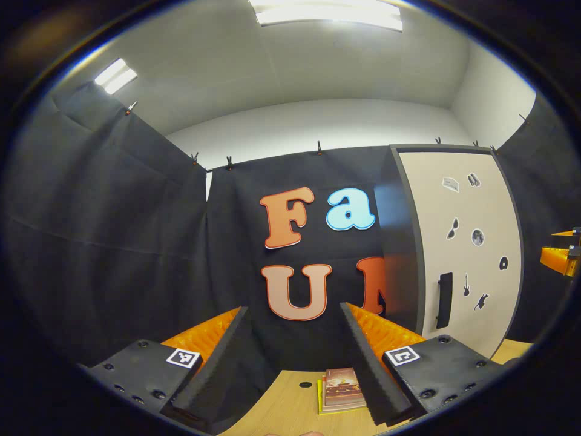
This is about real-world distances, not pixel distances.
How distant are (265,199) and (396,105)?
1.984 m

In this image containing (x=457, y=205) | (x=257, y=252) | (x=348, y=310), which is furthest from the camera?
(x=257, y=252)

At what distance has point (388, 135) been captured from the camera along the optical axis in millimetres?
1522

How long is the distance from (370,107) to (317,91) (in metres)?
0.615

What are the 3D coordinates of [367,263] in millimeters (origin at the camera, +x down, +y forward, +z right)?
(211, 731, 317)

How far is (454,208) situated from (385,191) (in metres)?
0.232

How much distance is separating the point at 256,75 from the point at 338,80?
85.1 cm

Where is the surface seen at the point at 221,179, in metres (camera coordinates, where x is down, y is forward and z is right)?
(-0.259, 1.078, -0.408)

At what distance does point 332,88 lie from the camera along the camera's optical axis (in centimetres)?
163.8

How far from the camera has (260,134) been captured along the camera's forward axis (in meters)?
1.799

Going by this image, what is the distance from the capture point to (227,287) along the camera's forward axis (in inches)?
33.93

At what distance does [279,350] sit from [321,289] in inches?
17.23

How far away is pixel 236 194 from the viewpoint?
1030mm

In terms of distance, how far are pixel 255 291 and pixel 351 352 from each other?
2.790 feet

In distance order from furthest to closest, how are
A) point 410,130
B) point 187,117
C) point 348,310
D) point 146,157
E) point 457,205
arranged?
point 187,117, point 410,130, point 146,157, point 457,205, point 348,310

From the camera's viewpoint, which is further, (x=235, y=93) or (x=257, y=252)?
(x=235, y=93)

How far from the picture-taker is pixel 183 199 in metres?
0.857

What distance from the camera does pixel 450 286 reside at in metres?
0.291

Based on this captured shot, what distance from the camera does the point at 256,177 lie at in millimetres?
1051

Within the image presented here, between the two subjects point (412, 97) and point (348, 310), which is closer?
point (348, 310)

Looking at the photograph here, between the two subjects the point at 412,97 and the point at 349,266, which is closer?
the point at 349,266

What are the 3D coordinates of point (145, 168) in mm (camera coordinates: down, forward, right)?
(-235, 616, -607)

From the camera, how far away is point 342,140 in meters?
1.591
